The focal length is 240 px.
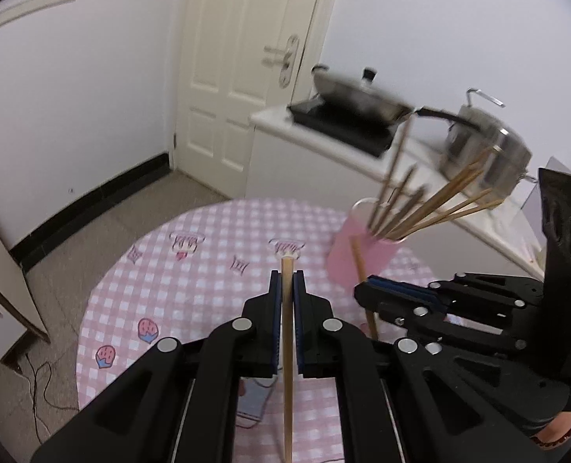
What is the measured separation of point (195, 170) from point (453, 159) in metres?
1.513

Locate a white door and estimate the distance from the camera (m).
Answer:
(239, 74), 1.014 m

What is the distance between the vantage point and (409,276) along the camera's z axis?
1.231ft

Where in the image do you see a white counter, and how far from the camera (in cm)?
[317, 157], 54.6 cm

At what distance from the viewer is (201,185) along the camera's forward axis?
1.574 meters

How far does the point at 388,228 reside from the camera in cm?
23.8

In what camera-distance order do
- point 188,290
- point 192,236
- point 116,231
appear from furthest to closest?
point 116,231 → point 192,236 → point 188,290

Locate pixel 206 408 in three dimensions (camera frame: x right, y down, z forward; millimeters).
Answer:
(-19, 44, 46)

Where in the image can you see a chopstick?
(288, 368)

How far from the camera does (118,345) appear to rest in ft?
0.671

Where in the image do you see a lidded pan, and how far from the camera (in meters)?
(356, 98), 0.517 meters

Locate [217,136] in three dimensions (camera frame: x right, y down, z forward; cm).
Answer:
(-40.3, -55.5, 130.6)

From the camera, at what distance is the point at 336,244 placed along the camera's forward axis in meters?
0.327

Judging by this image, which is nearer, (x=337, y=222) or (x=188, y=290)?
(x=188, y=290)

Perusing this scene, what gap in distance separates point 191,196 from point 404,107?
1331 mm

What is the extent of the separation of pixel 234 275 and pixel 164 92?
154.2 cm

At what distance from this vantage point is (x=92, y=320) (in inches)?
8.33

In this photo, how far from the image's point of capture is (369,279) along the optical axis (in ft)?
0.492

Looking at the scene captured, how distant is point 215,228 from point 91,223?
4.220 ft

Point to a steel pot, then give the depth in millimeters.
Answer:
[485, 141], 434 millimeters

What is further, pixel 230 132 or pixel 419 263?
pixel 230 132

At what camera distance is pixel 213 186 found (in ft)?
5.097

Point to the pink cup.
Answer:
[378, 257]
